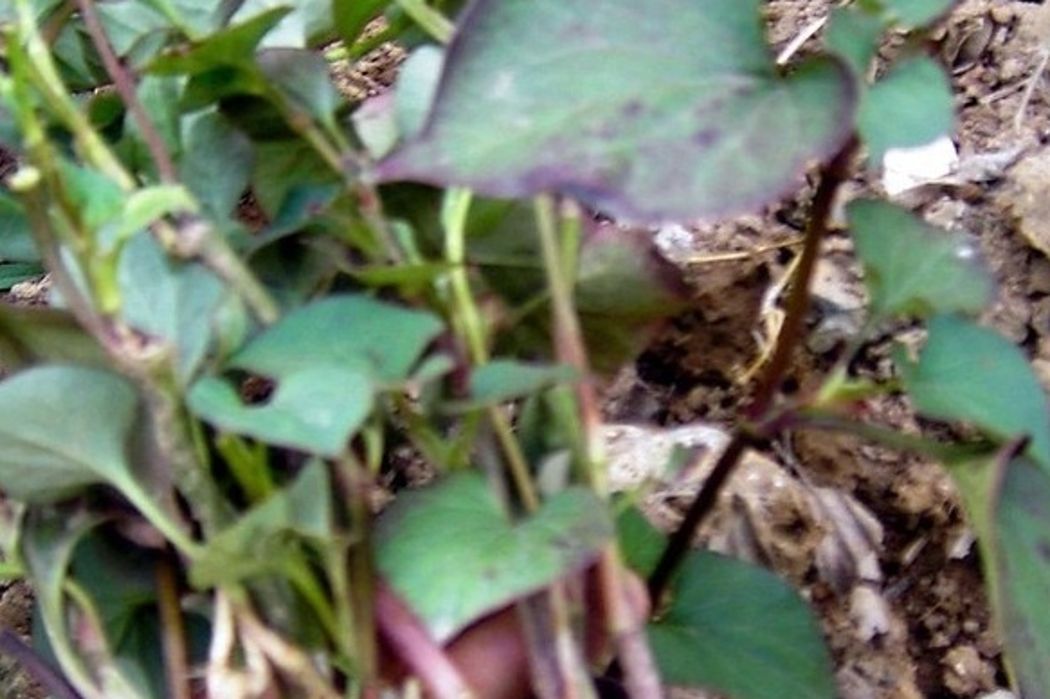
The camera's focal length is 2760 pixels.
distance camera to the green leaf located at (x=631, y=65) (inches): 16
